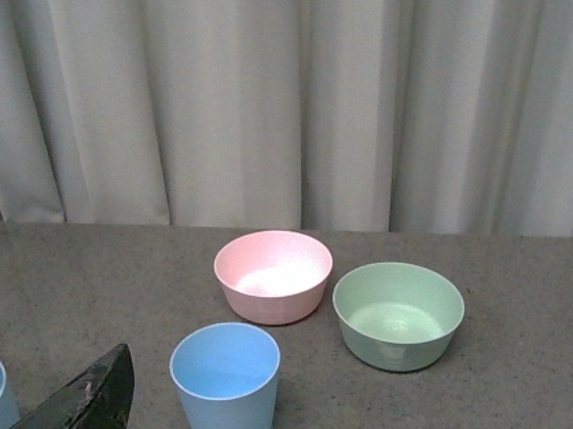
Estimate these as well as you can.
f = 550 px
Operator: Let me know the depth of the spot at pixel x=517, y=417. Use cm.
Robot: About 43.5cm
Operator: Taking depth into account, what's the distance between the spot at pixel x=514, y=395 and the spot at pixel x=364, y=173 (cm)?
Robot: About 31.3cm
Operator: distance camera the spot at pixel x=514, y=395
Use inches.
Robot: About 17.9in
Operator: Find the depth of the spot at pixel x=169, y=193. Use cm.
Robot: About 71.8cm
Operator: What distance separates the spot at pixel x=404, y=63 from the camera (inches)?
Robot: About 24.9in
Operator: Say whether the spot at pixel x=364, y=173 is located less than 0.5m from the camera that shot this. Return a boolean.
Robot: False
